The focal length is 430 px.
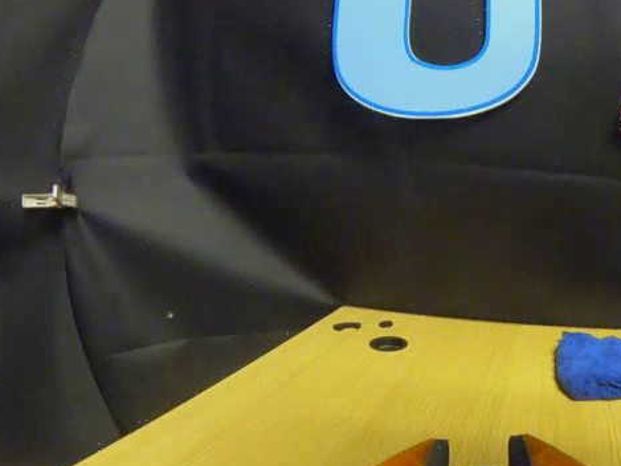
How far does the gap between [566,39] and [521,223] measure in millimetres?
295

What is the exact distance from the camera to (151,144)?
74.0 centimetres

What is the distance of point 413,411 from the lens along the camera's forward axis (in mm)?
398

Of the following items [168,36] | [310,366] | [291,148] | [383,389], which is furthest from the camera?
[168,36]

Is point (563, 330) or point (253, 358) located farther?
point (253, 358)

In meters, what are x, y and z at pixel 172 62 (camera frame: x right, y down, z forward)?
(-0.290, -0.350, 0.722)

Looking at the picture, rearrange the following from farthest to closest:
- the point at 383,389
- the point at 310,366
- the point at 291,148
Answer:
the point at 291,148
the point at 310,366
the point at 383,389

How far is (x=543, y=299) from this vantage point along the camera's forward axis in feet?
1.788

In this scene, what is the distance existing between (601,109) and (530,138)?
10.6 centimetres

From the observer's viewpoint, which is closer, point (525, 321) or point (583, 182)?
point (583, 182)

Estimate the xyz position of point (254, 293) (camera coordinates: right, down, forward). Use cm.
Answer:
(-10.7, 12.2, 77.5)

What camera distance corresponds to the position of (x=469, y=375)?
1.520ft

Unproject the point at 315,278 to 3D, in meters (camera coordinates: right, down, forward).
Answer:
(0.007, 0.088, 0.732)

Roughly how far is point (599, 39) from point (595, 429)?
1.732 ft

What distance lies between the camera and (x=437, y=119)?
53.0 cm

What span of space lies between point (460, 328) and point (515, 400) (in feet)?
0.771

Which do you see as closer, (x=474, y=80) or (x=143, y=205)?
(x=474, y=80)

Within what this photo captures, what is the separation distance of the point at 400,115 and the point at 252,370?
0.426m

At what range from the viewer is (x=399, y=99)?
540 millimetres

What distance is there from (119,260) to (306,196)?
37.1 cm

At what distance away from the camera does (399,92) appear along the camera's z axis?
53.8 cm

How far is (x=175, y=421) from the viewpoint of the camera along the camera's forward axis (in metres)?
0.388

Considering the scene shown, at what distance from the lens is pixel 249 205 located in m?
0.734
